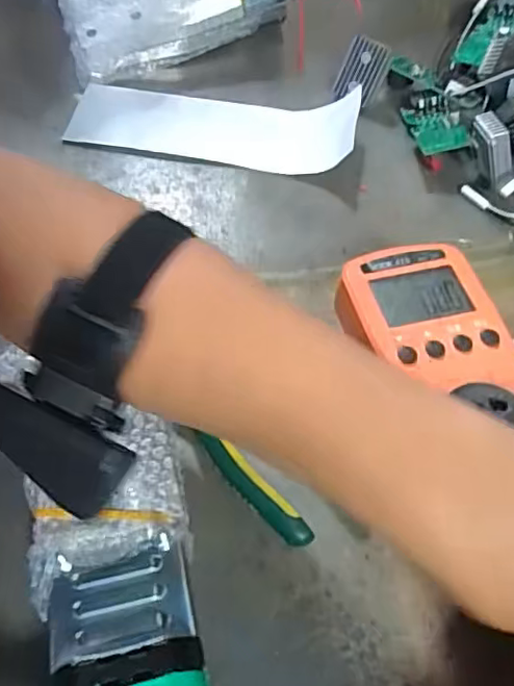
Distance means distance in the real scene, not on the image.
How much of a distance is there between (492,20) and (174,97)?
0.258m

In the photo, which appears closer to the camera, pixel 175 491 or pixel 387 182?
pixel 175 491

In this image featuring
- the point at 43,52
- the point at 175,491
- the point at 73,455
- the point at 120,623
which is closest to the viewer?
the point at 73,455

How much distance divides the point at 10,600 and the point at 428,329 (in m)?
0.227

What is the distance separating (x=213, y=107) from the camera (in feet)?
1.460

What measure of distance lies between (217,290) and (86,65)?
0.335m

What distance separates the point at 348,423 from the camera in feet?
0.659

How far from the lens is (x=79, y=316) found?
0.664 ft

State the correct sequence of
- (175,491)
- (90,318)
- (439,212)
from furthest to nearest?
(439,212) → (175,491) → (90,318)

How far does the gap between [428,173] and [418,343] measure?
202 millimetres

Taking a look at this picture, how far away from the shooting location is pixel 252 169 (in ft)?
1.364

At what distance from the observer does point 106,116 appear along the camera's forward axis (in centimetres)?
43.4

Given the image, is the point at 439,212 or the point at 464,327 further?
the point at 439,212

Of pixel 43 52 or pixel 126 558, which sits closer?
pixel 126 558

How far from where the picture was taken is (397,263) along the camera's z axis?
0.306 metres

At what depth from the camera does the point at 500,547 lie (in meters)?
0.203

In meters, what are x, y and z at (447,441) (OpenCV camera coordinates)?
(0.061, 0.031, 0.205)

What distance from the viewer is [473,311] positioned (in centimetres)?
29.3

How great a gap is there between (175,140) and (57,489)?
28.2 centimetres

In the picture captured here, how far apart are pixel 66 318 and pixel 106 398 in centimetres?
3.7

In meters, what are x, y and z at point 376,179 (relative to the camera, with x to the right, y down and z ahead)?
(0.085, -0.118, 0.423)

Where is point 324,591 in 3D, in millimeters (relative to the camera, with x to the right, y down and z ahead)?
(30, 112, 296)

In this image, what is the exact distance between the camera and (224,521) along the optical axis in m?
0.308
